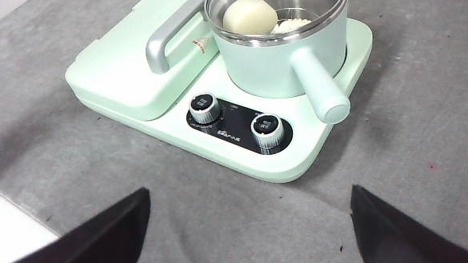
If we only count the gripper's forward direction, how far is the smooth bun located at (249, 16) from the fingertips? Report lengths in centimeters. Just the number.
32.9

